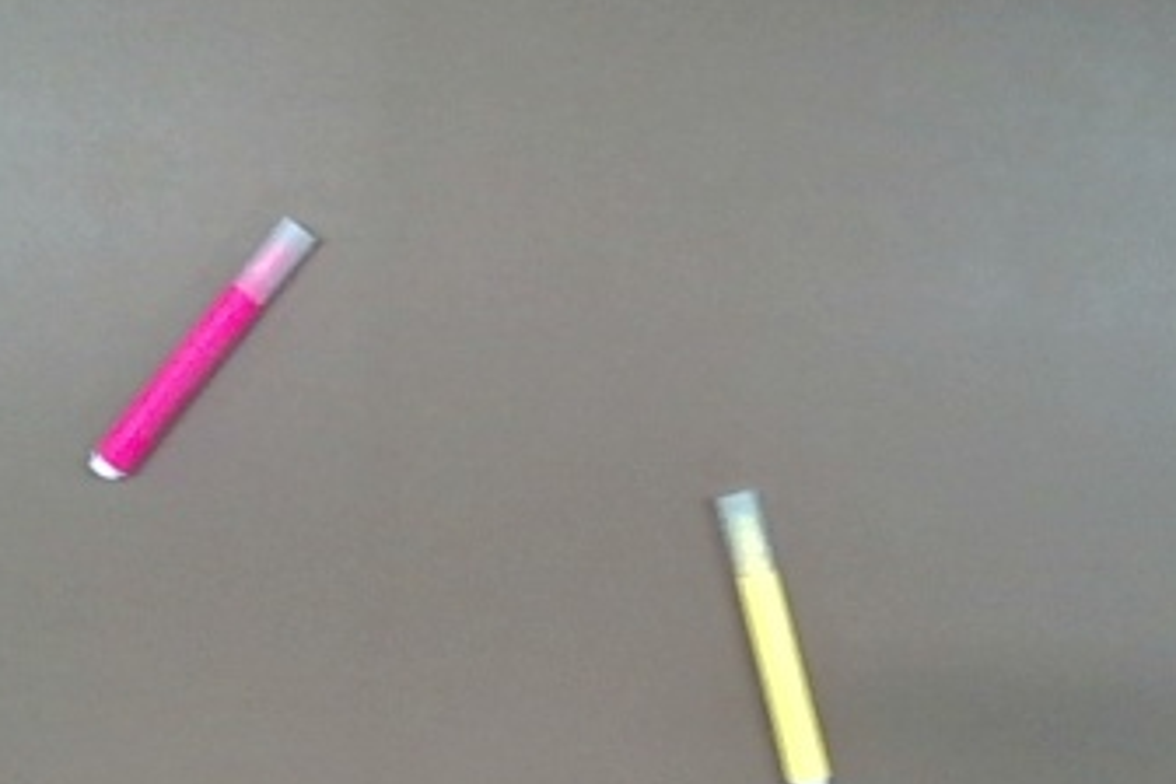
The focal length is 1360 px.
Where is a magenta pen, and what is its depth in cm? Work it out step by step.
Location: (236, 309)
Edges: (102, 475), (299, 229)
Apparent size = √((299 - 102)² + (475 - 229)²) = 315 px
Actual size ≈ 13.2 cm
Distance from the camera = focal length · actual size / apparent size = 1360 · 13.2 / 315 = 57.0 cm
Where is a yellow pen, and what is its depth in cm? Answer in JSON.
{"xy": [803, 754], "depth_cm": 57.3}
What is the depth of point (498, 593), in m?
0.578
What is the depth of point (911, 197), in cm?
55.2
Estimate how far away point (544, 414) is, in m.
0.569
